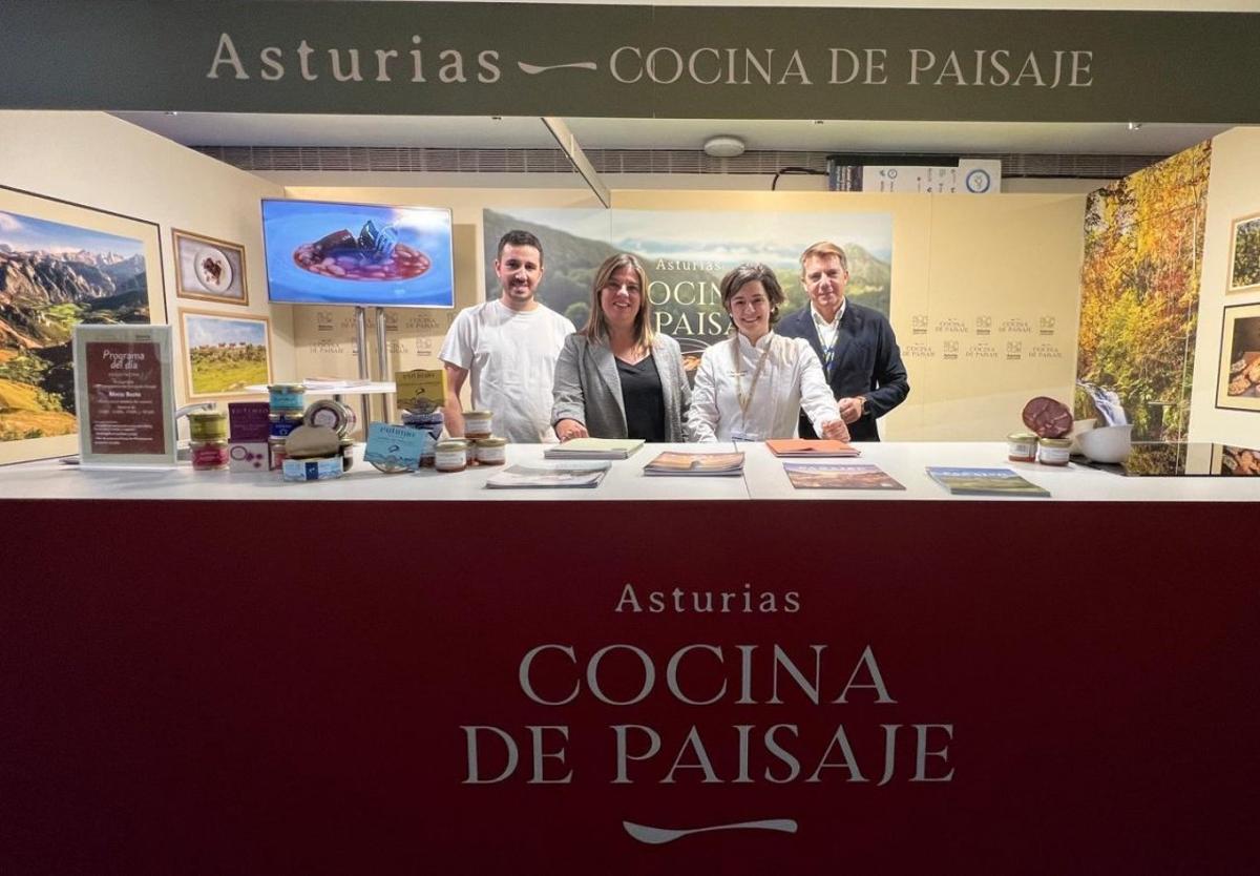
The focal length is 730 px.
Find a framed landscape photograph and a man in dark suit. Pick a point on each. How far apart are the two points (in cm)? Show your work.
Framed landscape photograph: pixel (225, 353), depth ~ 309.9 cm
Man in dark suit: pixel (845, 345), depth ~ 287.3 cm
Gap in the image plane ~ 257.5 cm
Depth gap = 309.9 - 287.3 = 22.6 cm
Straight-line distance = sqrt(gap in the image plane**2 + depth gap**2) = sqrt(257.5**2 + 22.6**2) = 258.5 cm
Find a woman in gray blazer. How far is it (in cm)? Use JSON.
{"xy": [620, 366], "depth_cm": 219.4}
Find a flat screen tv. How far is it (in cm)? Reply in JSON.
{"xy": [358, 254], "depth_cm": 320.2}
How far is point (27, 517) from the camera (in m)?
1.231
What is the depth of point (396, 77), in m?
1.359
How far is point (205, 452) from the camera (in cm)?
140.7
